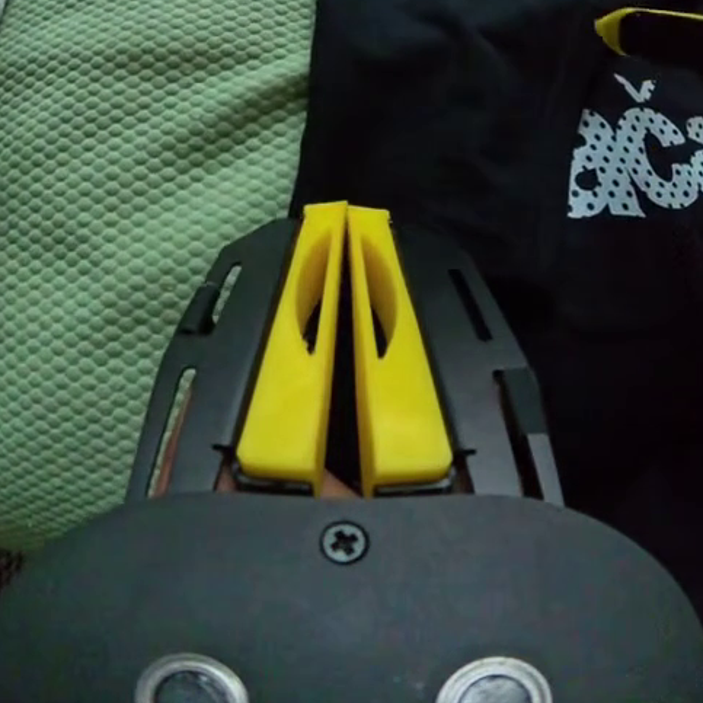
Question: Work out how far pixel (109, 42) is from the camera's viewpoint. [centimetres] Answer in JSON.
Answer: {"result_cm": 18.5}

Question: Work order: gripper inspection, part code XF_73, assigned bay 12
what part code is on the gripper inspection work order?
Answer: The part code is XF_73.

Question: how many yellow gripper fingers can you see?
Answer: two yellow fingers

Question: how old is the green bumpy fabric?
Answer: I can't tell its age from the photo.

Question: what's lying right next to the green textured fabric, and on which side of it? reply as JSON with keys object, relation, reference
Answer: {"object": "black fabric with white lettering", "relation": "right of", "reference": "green textured fabric"}

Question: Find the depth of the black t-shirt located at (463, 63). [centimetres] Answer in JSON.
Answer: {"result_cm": 22.1}

